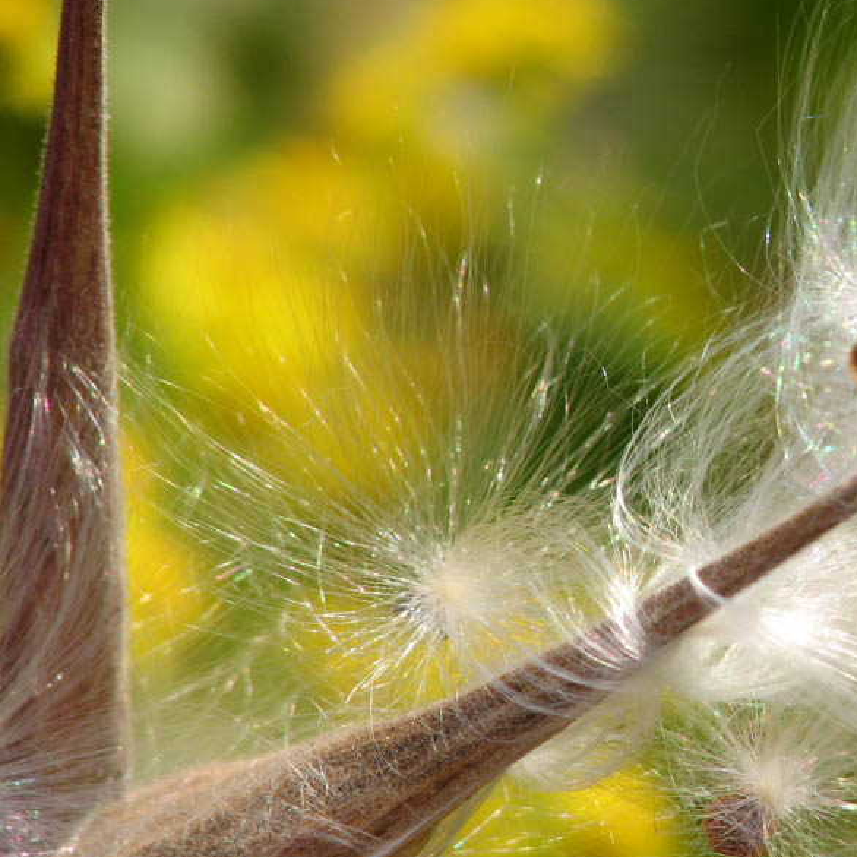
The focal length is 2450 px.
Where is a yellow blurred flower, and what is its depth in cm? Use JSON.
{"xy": [481, 54], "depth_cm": 19.1}
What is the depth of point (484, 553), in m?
0.133
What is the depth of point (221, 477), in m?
0.138
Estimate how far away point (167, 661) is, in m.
0.139
